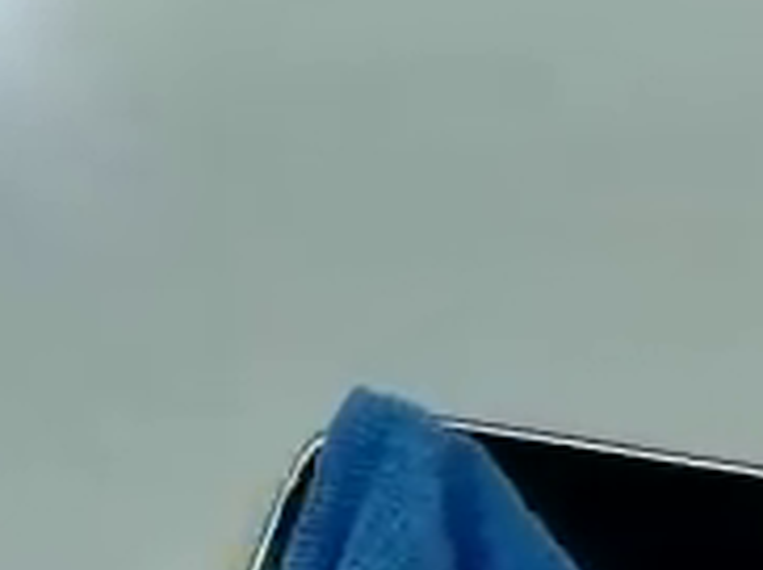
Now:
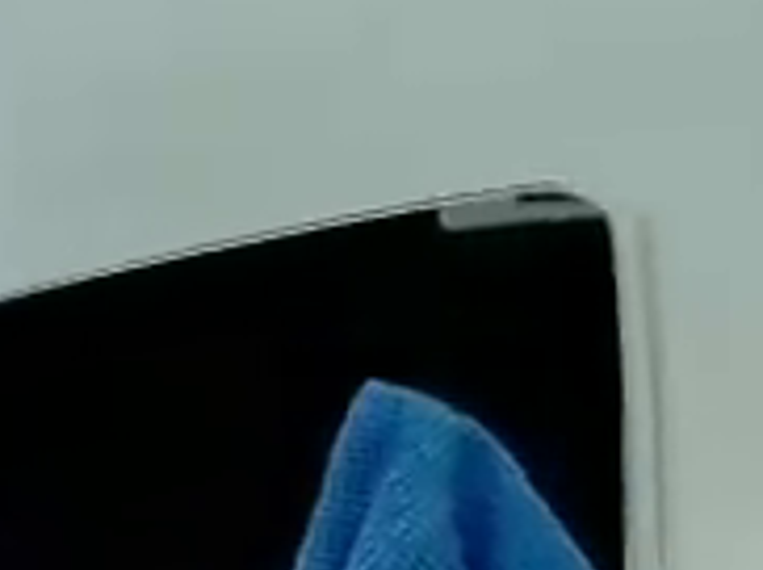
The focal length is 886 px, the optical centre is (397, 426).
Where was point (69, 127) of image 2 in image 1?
[624, 164]
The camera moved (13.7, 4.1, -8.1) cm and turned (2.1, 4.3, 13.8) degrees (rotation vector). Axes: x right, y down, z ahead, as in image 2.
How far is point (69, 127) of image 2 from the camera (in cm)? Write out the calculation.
In image 1: (624, 164)
Lens distortion: too large to triangulate
Depth: about 28.0 cm
